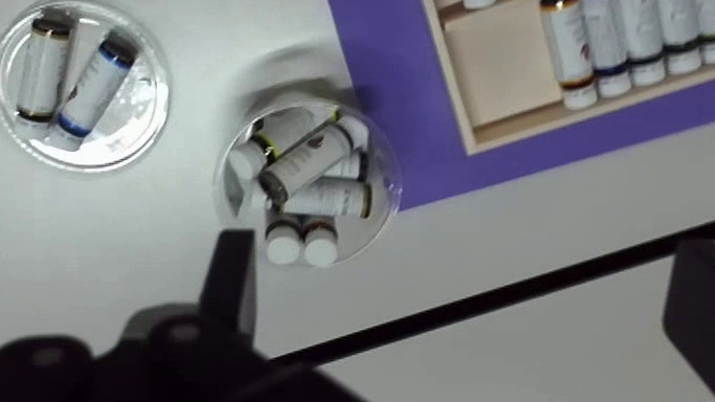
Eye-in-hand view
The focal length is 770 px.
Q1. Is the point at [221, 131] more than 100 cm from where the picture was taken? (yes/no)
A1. No.

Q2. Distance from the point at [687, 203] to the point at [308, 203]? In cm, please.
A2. 30.2 cm.

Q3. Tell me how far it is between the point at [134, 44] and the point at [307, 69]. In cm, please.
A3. 11.7 cm.

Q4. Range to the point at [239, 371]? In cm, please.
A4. 10.4 cm.

